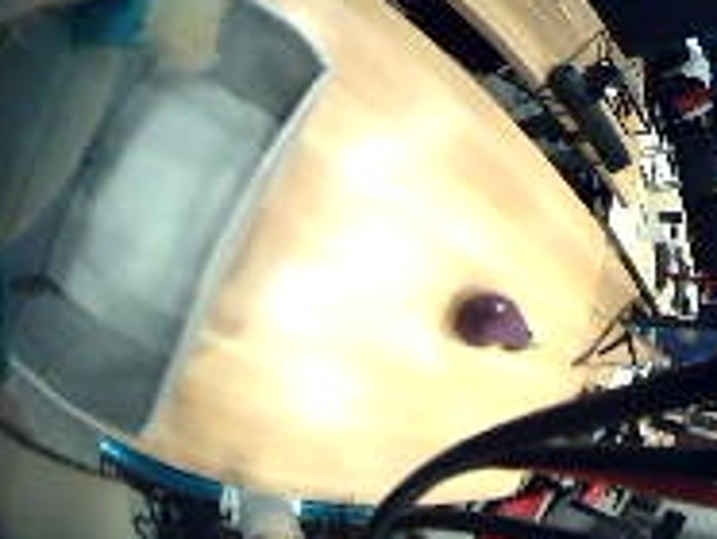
- Is it the case that point (x=202, y=55) is closer to the camera than point (x=622, y=179)?
- yep
- From the camera's point of view, is point (x=348, y=383) more than 20cm away?
- yep
- camera to point (x=360, y=17) longer than camera to point (x=522, y=344)?
- nope
- the depth at point (x=287, y=186) in centimetres? A rough figure will do. Tell me briefly.
- 36cm or so.
- How far does the camera sit from point (x=337, y=294) in centimetres? A rough figure will do. Tell me briefly.
- Maybe 39cm.
